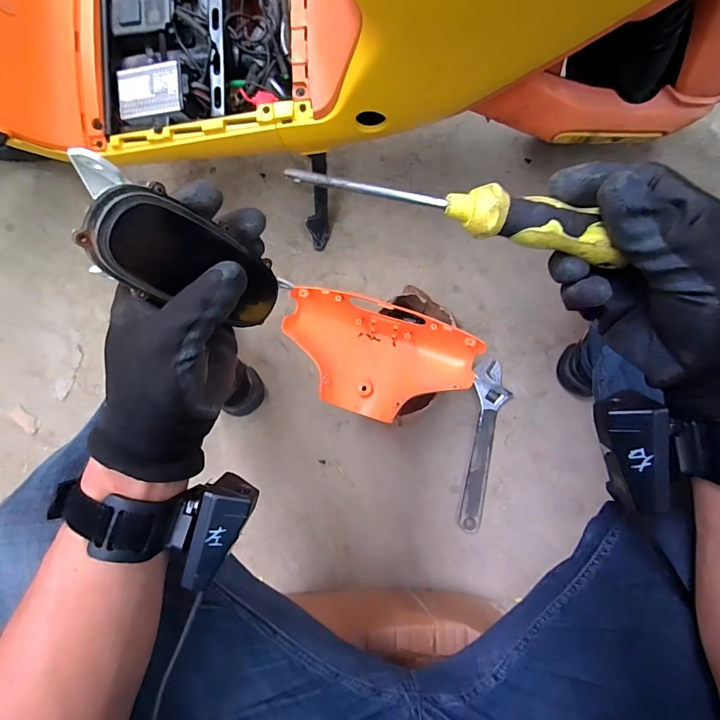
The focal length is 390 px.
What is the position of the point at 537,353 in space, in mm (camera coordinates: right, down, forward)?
(329, -12, 722)

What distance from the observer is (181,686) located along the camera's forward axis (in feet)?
0.968

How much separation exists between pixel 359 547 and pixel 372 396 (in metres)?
0.301

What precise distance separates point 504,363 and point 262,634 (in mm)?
577

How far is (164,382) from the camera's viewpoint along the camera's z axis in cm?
20.7

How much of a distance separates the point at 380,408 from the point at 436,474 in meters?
0.202

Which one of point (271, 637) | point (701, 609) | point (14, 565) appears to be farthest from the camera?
point (271, 637)

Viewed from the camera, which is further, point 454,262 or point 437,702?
point 454,262

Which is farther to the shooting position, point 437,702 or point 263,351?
point 263,351

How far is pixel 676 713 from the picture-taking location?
26.4 centimetres

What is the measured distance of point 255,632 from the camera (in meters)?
0.339

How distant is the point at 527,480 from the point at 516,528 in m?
0.087

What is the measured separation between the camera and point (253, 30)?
21.94 inches

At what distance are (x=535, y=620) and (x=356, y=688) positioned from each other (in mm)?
179

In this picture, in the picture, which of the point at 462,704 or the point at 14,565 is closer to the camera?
the point at 14,565

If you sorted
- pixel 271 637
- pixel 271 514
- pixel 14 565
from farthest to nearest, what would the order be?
pixel 271 514
pixel 271 637
pixel 14 565

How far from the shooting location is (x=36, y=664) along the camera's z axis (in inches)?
8.35

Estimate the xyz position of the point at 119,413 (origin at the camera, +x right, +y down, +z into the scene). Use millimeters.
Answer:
(-133, 29, 215)

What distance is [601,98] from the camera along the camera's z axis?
0.494 m

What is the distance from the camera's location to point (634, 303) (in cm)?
22.9

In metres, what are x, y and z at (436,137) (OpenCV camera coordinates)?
(0.154, -0.450, 0.785)

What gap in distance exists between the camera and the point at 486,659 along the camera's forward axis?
37.8 cm

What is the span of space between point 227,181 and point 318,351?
0.448 meters
